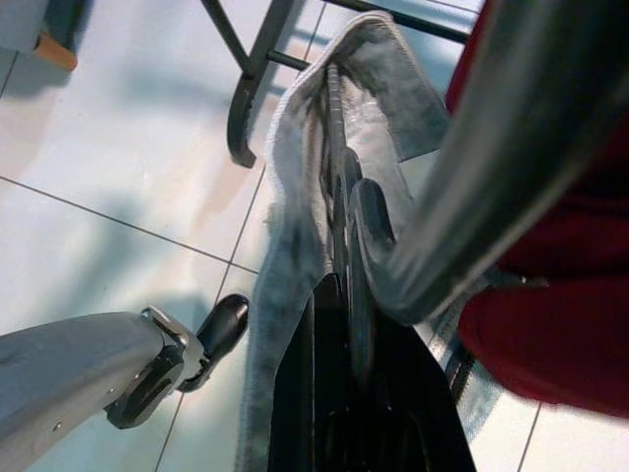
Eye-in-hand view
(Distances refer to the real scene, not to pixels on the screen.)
I'd like to know the distance between pixel (129,383) and pixel (184,448). Reply in plain English. The distance from pixel (129,383) to pixel (184,448) is 0.41 m.
How far is pixel (89,177) to pixel (66,300)? Reply in plain English. The vector from pixel (89,177) to pixel (66,300) has a length of 0.23 m.
At what distance from the camera does pixel (142,54) appear? Reply in plain English. Pixel (142,54) sits 0.73 m from the camera.
Kindly provide the distance between pixel (227,161) and pixel (89,28). Reply in plain English. A string stretched from pixel (227,161) to pixel (89,28) would measure 0.39 m.
Which is closer to where the photo was taken from, pixel (129,383) or pixel (66,300)? Reply in plain English. Of pixel (129,383) and pixel (66,300), nearest the camera position is pixel (129,383).
Is the separation between pixel (184,448) and the camera under 0.34 m? (Y/N) N
